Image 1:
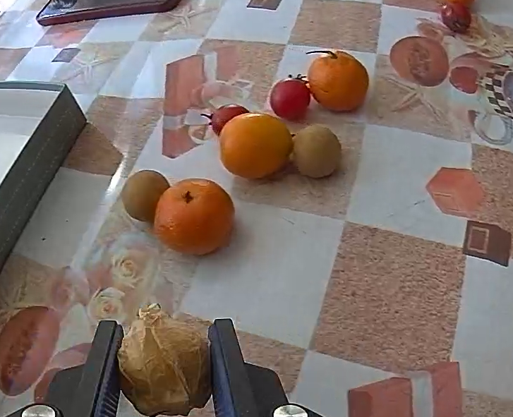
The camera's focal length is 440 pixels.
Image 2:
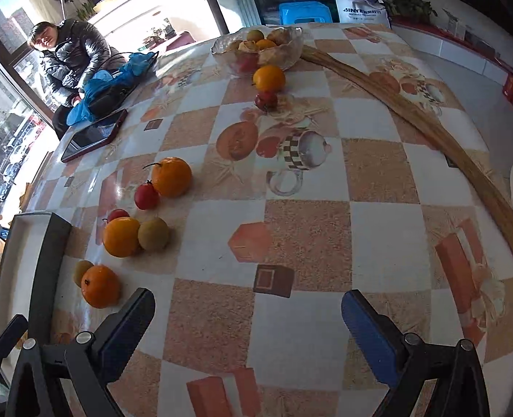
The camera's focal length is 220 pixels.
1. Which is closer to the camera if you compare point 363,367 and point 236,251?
Point 363,367.
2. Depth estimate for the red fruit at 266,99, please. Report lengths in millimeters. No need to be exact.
About 205 millimetres.
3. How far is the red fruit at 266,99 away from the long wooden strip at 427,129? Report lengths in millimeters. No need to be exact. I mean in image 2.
About 162 millimetres.
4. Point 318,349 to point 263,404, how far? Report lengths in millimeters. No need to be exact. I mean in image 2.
About 52 millimetres.
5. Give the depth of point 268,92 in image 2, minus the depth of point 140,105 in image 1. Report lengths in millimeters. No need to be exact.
-73 millimetres.
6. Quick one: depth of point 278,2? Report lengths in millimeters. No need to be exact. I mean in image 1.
About 322 millimetres.
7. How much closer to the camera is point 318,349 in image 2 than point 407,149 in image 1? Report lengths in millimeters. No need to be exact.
113 millimetres.
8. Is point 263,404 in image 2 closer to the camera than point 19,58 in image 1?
Yep.
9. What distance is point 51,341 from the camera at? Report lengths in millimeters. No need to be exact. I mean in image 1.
About 196 millimetres.
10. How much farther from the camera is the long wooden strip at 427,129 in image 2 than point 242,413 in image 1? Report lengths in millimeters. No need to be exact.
81 millimetres.
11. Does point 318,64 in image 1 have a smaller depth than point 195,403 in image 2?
Nope.
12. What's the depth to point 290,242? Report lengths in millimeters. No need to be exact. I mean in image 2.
About 151 millimetres.
